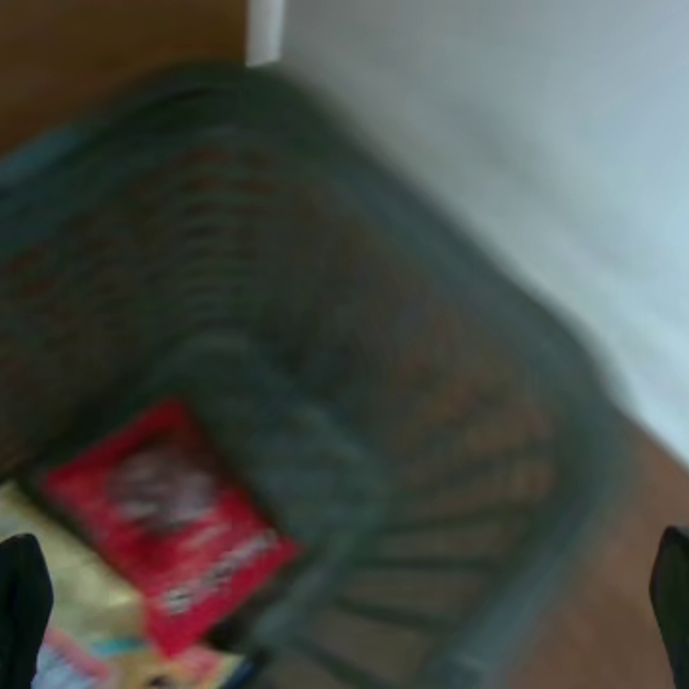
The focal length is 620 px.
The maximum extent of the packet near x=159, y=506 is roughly 15.9 centimeters.
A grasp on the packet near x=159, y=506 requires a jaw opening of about 10.6 centimeters.
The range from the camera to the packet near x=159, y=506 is 45.2 centimeters.
